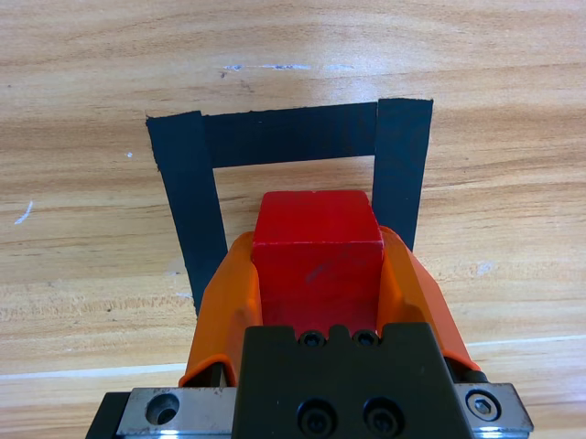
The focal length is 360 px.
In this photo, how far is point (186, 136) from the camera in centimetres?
13.2

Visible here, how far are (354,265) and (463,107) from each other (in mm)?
72

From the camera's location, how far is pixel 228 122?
0.426ft

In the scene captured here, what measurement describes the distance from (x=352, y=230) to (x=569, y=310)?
0.149 metres

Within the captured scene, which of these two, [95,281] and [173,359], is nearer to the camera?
[95,281]

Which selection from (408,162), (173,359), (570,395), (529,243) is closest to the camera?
(408,162)

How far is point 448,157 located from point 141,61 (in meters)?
0.116

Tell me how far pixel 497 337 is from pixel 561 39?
0.474 feet

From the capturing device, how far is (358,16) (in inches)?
4.50

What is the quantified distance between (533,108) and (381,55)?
61mm

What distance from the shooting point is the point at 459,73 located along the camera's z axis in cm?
12.4

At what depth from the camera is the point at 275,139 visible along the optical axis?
134 mm

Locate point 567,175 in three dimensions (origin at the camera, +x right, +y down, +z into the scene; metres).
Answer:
(0.112, -0.019, 0.145)

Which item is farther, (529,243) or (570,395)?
(570,395)

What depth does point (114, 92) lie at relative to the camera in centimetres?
12.3

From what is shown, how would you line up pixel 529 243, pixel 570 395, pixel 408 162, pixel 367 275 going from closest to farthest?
pixel 367 275 → pixel 408 162 → pixel 529 243 → pixel 570 395

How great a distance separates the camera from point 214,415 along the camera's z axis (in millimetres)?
72

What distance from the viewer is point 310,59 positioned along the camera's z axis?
0.394 feet

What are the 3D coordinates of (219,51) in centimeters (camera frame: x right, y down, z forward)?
(-2.4, -5.6, 11.8)

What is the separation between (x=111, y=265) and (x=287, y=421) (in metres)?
0.127

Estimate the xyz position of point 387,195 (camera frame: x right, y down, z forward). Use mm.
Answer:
(39, -11, 147)

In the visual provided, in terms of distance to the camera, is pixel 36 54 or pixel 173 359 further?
pixel 173 359

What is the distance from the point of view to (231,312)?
9.7 centimetres
